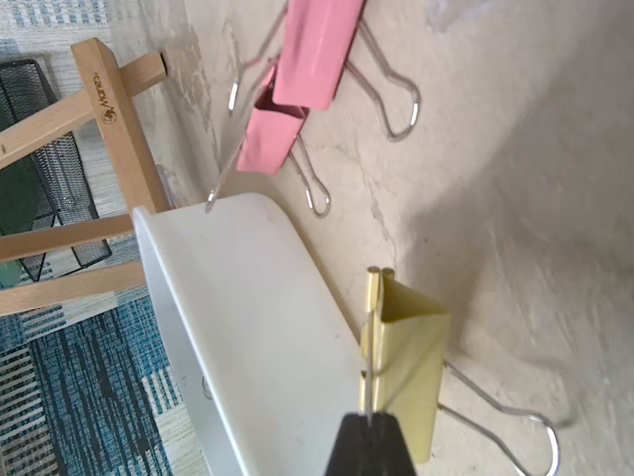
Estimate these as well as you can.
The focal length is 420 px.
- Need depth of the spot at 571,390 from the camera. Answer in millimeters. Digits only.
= 100
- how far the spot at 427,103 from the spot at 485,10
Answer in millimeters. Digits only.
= 29
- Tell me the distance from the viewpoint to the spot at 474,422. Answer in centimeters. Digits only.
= 14.1
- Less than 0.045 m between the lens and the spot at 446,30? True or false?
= false
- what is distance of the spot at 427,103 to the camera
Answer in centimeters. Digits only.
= 11.2
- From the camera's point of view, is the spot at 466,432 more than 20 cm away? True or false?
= false
